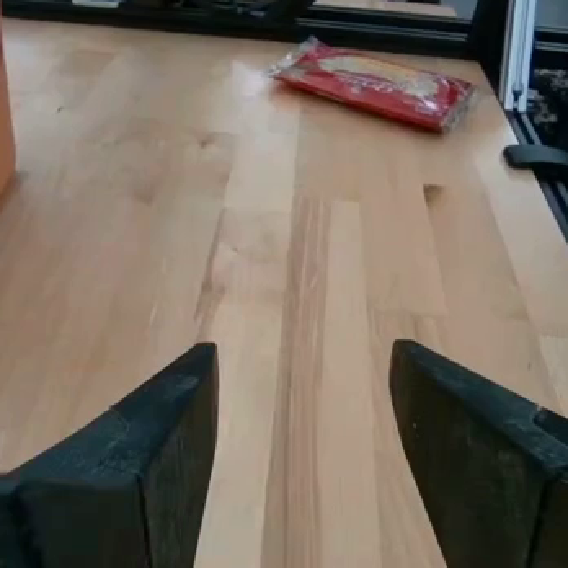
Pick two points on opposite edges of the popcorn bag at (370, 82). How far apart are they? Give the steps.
Actual size ≈ 17.7 cm
Endpoints: (284, 58), (466, 110)
Size in pixels = √((466 - 284)² + (110 - 58)²) = 189 px
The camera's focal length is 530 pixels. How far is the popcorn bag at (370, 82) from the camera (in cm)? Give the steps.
Depth = focal length · actual size / size in pixels = 530 · 17.7 / 189 = 49.6 cm
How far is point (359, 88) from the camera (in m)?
0.466
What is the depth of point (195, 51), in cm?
54.0
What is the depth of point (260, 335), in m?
0.279
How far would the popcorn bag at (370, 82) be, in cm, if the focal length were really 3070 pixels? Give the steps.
Depth = focal length · actual size / size in pixels = 3070 · 17.7 / 189 = 287.5 cm
